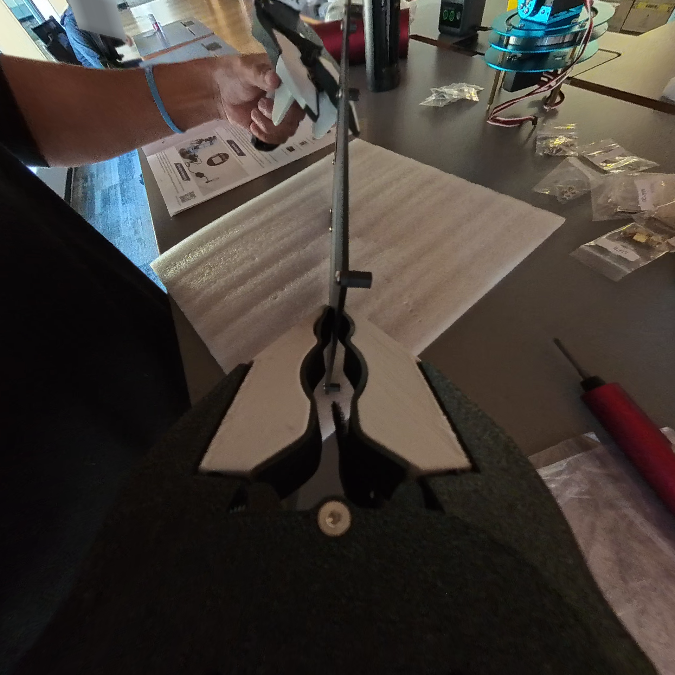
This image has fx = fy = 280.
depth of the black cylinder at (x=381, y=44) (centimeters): 42.0
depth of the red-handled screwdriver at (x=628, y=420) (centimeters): 15.6
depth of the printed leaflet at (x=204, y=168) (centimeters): 42.1
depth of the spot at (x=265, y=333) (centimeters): 23.9
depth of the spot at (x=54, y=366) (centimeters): 17.3
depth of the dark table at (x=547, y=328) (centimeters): 20.6
